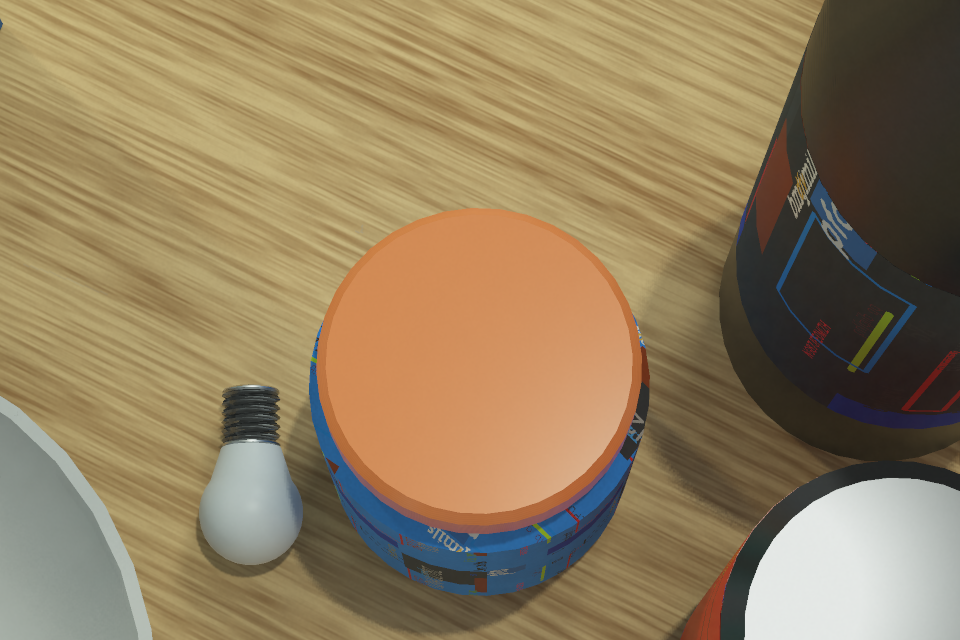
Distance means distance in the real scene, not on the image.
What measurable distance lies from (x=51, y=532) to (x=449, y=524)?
0.375ft

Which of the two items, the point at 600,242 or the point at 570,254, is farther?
the point at 600,242

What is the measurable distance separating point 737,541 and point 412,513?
11.7 centimetres

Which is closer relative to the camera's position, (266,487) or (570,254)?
(570,254)

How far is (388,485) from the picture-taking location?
17.82 inches

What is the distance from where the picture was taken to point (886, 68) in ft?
1.198

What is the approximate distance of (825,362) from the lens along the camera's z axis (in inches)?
19.02

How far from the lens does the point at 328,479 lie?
1.803ft

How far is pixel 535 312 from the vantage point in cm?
46.1

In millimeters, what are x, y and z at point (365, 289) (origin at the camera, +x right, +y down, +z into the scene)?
(-23, -6, 462)

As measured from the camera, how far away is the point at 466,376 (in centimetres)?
45.8

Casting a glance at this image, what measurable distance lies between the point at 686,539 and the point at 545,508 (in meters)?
0.101

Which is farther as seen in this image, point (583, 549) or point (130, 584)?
point (583, 549)

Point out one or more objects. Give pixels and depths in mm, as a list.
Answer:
- jar (479, 399): 457 mm

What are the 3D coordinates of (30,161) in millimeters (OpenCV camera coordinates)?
(-111, -39, 569)

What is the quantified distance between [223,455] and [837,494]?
166 mm

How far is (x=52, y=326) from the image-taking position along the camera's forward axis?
1.833 feet

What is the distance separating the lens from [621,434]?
1.497 feet
